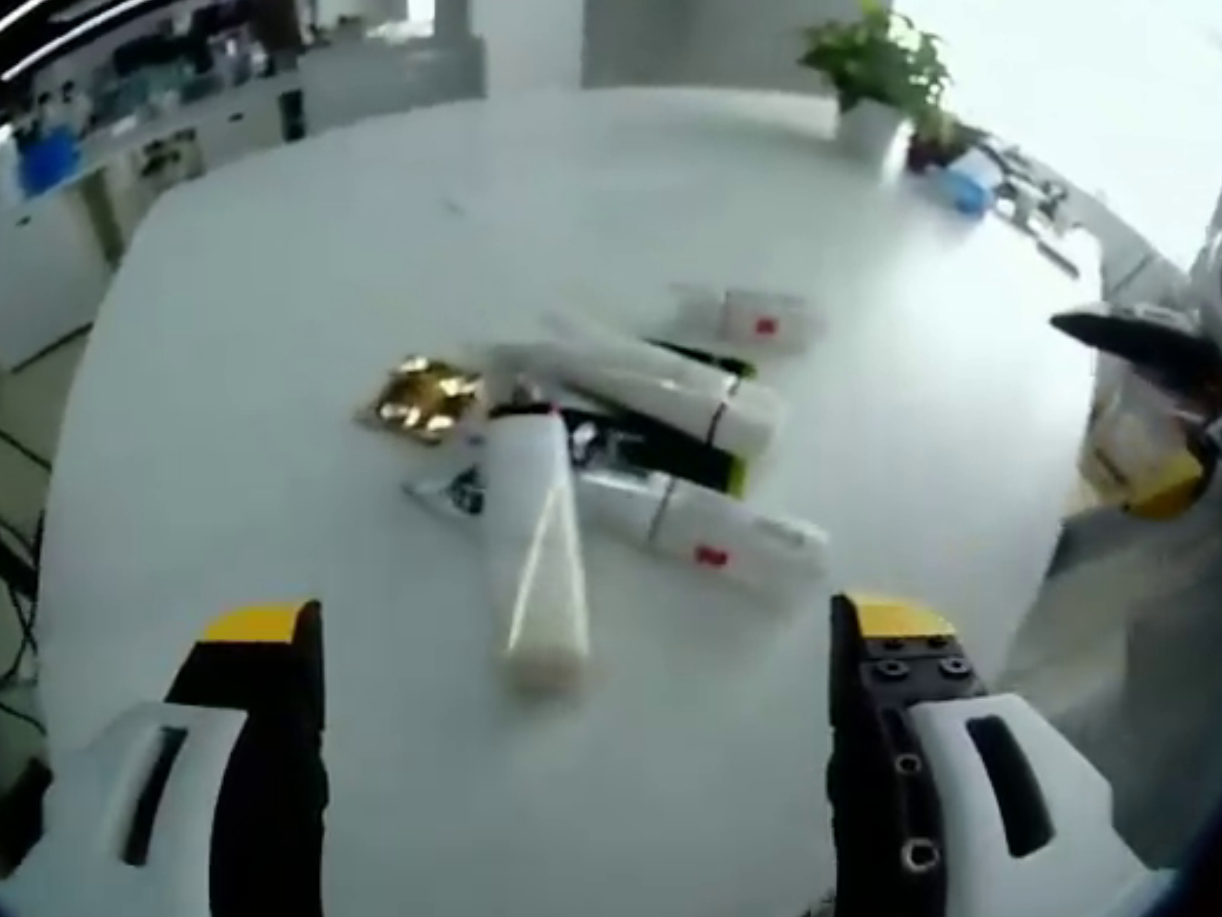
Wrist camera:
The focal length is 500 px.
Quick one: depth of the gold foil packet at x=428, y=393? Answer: approximately 30.1 centimetres
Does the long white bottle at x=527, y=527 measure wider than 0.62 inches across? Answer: yep
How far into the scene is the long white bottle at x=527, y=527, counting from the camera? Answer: approximately 19.6 centimetres
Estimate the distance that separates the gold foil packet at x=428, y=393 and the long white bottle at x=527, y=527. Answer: approximately 13.6 centimetres
